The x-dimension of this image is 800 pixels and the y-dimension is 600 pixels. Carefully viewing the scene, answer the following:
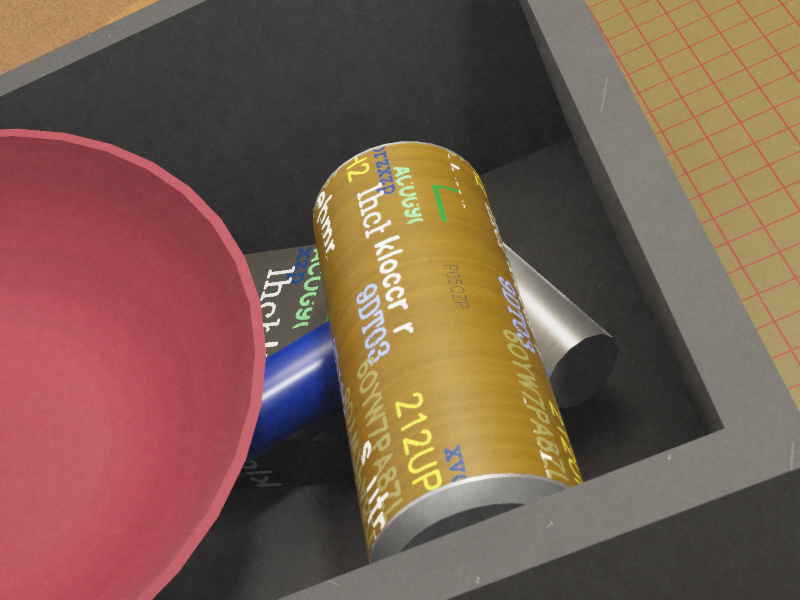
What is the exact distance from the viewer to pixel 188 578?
419 millimetres

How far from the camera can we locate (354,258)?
1.106ft

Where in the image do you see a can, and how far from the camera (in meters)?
(432, 350), 0.301 meters

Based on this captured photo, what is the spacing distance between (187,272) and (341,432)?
0.239 ft

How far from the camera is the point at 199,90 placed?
1.451 feet

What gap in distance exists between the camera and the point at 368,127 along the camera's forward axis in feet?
1.53

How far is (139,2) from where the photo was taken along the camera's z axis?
692 mm

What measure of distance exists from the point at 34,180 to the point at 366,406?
153 millimetres

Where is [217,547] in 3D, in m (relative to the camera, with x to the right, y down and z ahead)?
(-0.061, 0.083, 0.423)

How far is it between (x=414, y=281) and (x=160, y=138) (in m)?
0.17

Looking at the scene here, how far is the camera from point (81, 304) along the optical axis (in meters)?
0.39

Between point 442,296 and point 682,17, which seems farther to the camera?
point 682,17

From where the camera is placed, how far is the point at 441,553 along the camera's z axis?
246 millimetres

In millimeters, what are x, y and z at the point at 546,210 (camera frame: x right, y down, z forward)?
(54, -33, 465)

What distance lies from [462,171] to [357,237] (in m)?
0.04

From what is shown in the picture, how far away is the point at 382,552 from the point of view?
0.28 m

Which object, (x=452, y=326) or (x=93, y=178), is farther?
(x=93, y=178)

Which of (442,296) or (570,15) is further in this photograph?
(570,15)
